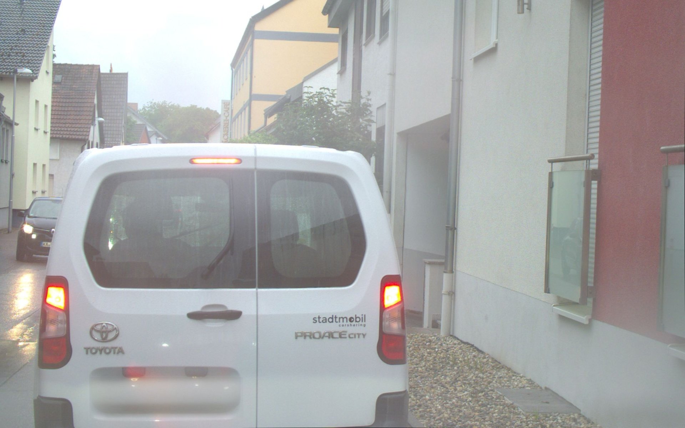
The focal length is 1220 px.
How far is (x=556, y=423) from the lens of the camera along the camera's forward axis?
8493 millimetres

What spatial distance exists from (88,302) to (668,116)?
3714mm

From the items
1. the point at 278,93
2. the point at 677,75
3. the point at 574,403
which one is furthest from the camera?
the point at 278,93

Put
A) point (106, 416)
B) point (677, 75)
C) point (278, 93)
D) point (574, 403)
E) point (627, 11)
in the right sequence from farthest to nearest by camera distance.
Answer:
1. point (278, 93)
2. point (574, 403)
3. point (627, 11)
4. point (677, 75)
5. point (106, 416)

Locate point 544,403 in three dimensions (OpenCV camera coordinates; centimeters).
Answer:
(154, 146, 925)

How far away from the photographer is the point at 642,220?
7780 mm

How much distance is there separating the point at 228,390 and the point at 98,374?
0.58m

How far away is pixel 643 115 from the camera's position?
7780 mm

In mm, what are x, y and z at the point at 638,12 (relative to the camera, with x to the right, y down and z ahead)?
(1943, -1278, 7968)

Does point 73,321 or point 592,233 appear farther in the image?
point 592,233

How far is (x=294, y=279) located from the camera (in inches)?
220

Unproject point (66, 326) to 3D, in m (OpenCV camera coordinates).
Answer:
(-1.22, 0.52, 5.47)

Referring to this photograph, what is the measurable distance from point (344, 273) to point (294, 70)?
161 ft

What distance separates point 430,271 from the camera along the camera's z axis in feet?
64.3

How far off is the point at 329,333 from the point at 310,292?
8.2 inches

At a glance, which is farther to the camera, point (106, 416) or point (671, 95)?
point (671, 95)

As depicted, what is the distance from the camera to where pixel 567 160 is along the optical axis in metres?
9.63

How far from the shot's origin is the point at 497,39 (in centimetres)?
1320

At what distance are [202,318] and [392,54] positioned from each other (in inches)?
659

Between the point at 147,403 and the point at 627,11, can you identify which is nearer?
the point at 147,403

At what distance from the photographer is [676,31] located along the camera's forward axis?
7203 millimetres

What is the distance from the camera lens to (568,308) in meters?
9.38

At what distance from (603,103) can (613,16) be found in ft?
2.16
